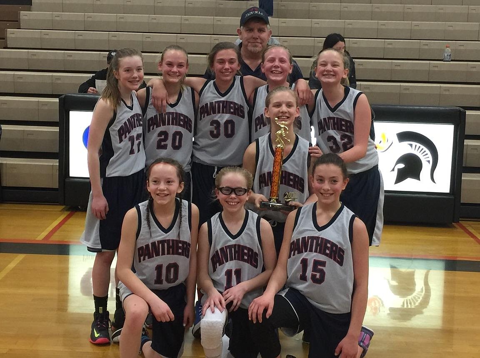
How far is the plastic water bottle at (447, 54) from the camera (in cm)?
745.7
